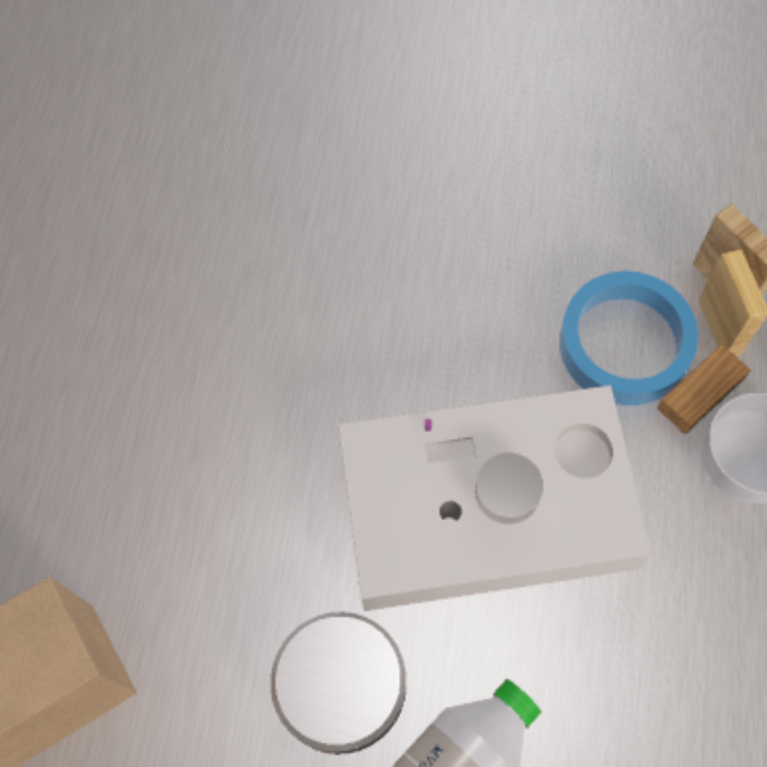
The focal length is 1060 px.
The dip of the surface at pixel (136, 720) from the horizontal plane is 0°.
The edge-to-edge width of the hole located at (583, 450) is 1.5 inches.
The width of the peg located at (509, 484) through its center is 1.7 inches.
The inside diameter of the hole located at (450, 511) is 0.6 inches.
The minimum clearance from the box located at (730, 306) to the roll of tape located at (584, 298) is 0.7 inches.
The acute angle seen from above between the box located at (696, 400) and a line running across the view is 41°.
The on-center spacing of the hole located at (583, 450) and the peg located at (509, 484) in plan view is 2.3 inches.
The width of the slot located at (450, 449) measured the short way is 0.5 inches.
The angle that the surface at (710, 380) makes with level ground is 0°.
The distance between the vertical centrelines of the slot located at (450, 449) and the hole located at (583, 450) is 3.5 inches.
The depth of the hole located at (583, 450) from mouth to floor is 0.5 inches.
